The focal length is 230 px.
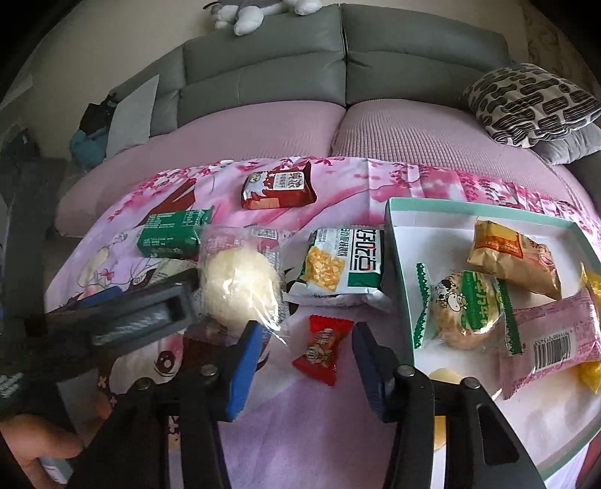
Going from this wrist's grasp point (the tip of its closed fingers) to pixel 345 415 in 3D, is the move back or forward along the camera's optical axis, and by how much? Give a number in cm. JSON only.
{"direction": "back", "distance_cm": 1.9}

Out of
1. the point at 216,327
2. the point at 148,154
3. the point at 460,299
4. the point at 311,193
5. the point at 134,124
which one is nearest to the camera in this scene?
the point at 460,299

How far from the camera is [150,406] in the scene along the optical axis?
0.052m

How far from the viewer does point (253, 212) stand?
23.7 cm

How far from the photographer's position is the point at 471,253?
5.45 inches

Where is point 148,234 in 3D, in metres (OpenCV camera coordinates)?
(-0.159, -0.032, 0.195)

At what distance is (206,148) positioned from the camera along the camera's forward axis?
449 millimetres

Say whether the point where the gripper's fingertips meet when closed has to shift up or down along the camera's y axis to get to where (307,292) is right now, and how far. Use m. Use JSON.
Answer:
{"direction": "up", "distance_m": 0.020}

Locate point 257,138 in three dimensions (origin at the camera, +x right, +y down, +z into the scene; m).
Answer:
(-0.102, -0.273, 0.438)

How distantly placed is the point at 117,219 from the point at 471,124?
2.501ft

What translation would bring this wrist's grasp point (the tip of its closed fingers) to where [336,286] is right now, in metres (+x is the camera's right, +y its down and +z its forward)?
(0.018, -0.024, 0.009)

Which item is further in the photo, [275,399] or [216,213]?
[216,213]

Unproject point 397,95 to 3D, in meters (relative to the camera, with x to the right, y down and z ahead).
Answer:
(0.330, -0.607, 0.611)

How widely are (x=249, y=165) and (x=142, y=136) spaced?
982 mm

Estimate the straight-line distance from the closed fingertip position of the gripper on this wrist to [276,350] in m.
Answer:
0.029

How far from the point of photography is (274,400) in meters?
0.121

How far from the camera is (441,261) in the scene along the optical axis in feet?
0.537

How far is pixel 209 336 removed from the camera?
0.152 meters

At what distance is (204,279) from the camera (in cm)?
14.2

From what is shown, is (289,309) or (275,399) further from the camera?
(289,309)

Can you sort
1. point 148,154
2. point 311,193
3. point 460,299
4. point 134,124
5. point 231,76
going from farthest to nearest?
point 134,124, point 231,76, point 148,154, point 311,193, point 460,299

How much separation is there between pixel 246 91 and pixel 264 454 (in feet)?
3.353

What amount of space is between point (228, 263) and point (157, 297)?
0.057 m

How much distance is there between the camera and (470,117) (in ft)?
1.355

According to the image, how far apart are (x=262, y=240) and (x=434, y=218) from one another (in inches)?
5.95

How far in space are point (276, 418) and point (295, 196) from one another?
19.6 centimetres

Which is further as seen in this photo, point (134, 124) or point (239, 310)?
point (134, 124)
